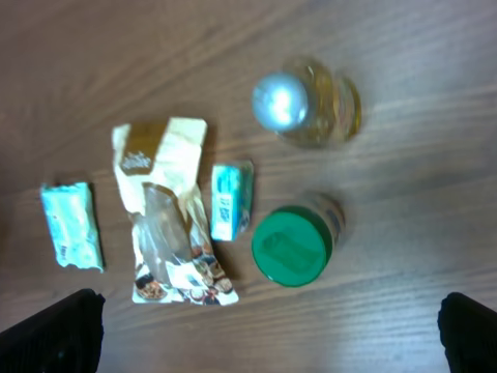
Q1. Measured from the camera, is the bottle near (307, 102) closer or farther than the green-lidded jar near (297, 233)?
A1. closer

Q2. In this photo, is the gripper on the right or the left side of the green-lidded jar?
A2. left

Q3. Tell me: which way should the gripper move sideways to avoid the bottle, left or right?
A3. left

